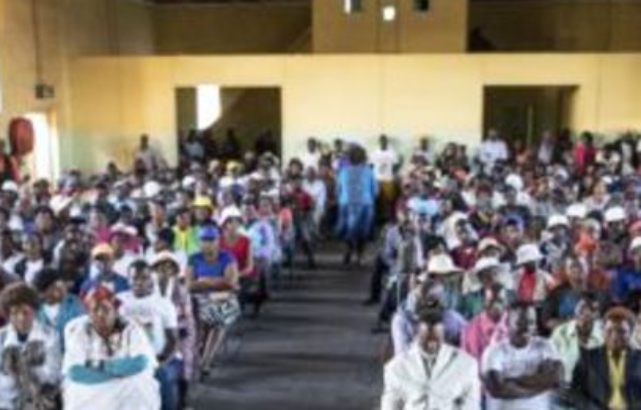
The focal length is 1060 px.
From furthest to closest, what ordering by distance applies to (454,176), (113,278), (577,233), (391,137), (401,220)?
1. (391,137)
2. (454,176)
3. (401,220)
4. (577,233)
5. (113,278)

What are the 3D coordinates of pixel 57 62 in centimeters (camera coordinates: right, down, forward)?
(-449, -241, 1860)

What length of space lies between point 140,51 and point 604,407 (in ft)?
64.2

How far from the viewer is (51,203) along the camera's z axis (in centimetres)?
1255

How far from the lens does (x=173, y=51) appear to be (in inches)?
978

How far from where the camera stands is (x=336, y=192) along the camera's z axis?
1435cm

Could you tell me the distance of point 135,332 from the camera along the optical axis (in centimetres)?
595

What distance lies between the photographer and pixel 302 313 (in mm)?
10652

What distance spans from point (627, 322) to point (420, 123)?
1348 cm

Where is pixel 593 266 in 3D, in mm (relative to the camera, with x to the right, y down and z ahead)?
(2016, 456, 7811)

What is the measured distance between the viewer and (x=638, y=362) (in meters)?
5.37

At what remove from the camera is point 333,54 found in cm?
2033

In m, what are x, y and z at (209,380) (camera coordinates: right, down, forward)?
(-0.87, 1.38, 8.24)

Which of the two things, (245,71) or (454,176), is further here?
(245,71)

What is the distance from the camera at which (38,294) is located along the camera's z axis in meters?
6.51

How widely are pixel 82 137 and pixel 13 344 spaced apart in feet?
45.3

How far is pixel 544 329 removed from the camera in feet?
22.5

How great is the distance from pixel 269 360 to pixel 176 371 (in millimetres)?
1971

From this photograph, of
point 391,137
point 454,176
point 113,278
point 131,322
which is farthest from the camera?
point 391,137

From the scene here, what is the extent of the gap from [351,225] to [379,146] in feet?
16.3

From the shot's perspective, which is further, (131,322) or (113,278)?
(113,278)

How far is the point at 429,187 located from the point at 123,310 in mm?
6760

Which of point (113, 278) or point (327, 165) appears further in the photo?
point (327, 165)
